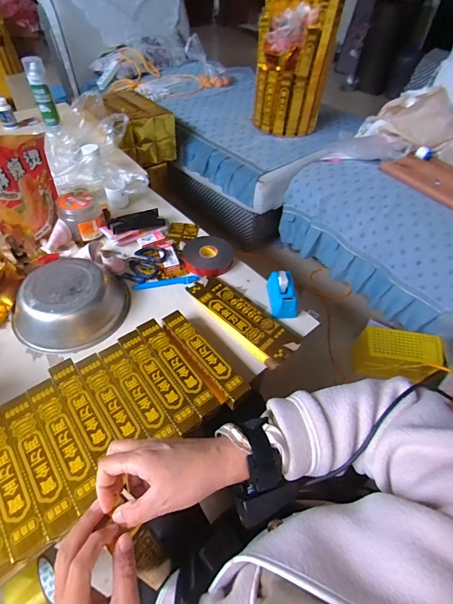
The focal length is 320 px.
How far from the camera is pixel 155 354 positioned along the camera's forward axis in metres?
0.617

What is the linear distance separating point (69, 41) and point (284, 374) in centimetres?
226.8

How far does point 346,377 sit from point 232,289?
70.9 centimetres

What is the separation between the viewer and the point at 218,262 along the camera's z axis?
0.838m

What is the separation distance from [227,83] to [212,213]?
0.903m

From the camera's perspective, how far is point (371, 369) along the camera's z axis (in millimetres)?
1199

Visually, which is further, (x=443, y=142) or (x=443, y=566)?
(x=443, y=142)

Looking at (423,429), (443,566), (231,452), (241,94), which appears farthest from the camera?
(241,94)

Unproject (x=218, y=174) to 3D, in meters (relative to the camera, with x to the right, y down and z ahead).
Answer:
(-0.035, -0.558, 1.403)

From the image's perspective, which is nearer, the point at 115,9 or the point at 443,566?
the point at 443,566

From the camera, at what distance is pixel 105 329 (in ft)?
2.323

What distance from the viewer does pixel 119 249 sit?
870 millimetres

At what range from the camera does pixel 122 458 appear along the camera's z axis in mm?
337

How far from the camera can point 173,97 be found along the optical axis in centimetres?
168.6

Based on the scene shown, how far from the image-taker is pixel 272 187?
1.312m

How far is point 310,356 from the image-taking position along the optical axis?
130.3cm

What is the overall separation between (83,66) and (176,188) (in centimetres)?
121.9

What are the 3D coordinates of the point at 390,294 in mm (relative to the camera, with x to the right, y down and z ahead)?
(631, -27, 1231)

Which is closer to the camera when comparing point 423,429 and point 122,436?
point 423,429

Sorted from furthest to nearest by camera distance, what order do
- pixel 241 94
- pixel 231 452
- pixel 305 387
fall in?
pixel 241 94 → pixel 305 387 → pixel 231 452

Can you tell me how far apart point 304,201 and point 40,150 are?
0.938m

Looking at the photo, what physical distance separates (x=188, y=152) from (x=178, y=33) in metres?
1.347

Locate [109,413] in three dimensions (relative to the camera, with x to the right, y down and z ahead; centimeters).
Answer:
(-19.9, 18.8, 54.4)
